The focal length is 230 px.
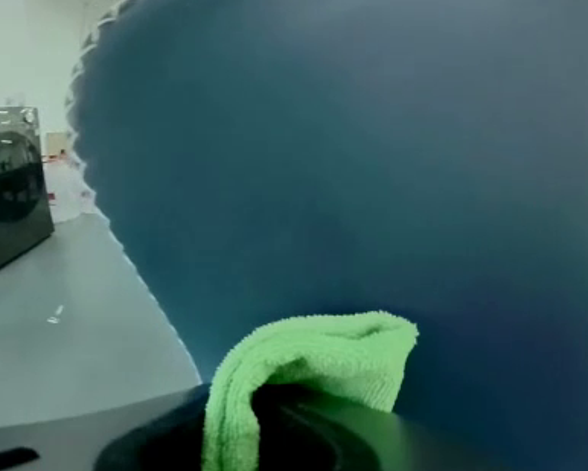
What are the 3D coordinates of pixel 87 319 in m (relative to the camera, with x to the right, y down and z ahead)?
(-0.748, 0.292, 0.586)

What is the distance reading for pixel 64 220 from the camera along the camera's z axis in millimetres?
1233

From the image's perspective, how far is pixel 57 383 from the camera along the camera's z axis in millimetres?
338

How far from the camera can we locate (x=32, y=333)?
1.380 feet

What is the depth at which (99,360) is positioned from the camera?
47.3cm

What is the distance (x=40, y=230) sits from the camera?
892 mm

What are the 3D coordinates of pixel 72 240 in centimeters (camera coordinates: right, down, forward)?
(-138.4, -2.2, 103.7)

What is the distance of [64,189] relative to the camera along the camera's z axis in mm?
1212

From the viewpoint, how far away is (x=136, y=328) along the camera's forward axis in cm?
64.3

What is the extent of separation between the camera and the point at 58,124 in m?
1.633

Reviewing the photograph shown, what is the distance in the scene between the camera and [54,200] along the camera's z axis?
3.717 ft

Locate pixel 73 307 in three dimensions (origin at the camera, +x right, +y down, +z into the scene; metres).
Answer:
(-0.853, 0.259, 0.607)
